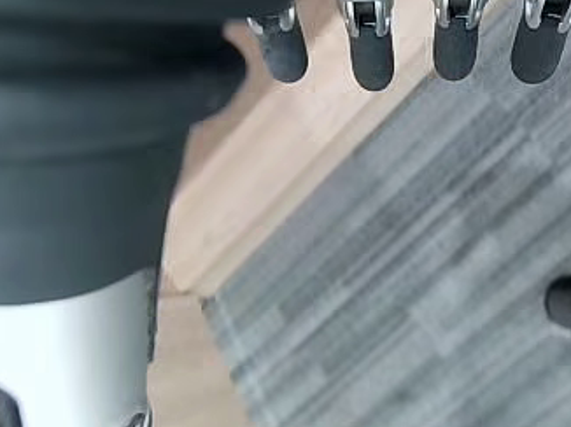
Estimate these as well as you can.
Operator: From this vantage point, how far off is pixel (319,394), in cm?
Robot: 71.5 cm
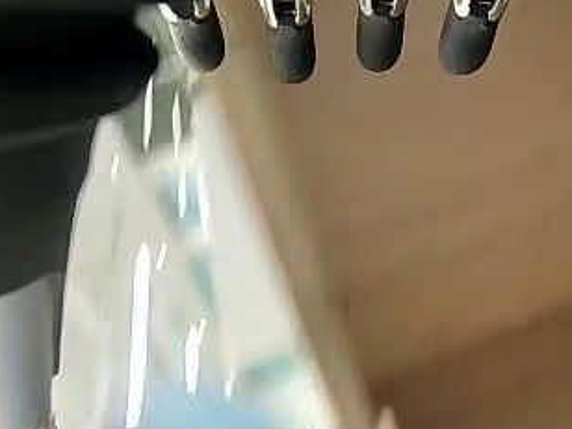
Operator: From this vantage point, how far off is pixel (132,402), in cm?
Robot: 31.2 cm
